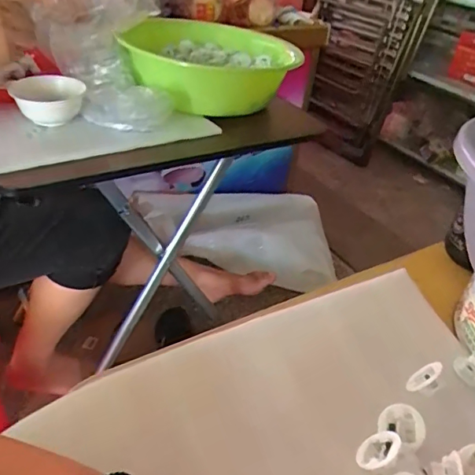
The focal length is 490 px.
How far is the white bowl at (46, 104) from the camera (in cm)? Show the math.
Endpoints: (7, 90), (86, 90)
Physical size ≈ 13.0 cm
Size in the image = 86 - 7 = 79 px
Distance = focal length * physical size / size in the image = 490 * 13.0 / 79 = 80.6 cm
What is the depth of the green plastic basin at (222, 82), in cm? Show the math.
Endpoints: (118, 35), (301, 65)
Physical size ≈ 35.7 cm
Size in the image = sqrt((301 - 118)^2 + (65 - 35)^2) = 185 px
Distance = focal length * physical size / size in the image = 490 * 35.7 / 185 = 94.6 cm
